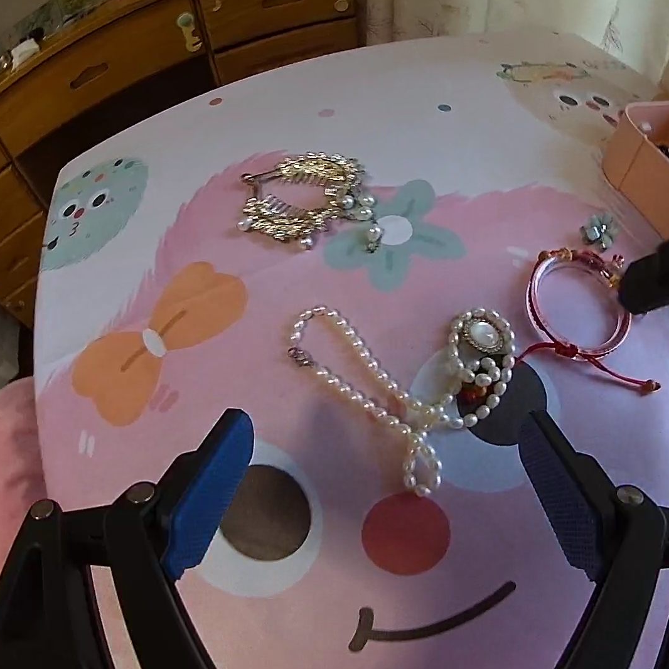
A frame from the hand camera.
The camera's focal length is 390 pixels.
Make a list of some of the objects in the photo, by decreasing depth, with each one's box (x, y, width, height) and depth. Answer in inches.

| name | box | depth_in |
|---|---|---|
| gold pearl hair clip | [237, 153, 139, 96] | 8.6 |
| small flower charm | [581, 211, 39, 40] | 7.5 |
| white pearl necklace | [287, 306, 228, 190] | 5.7 |

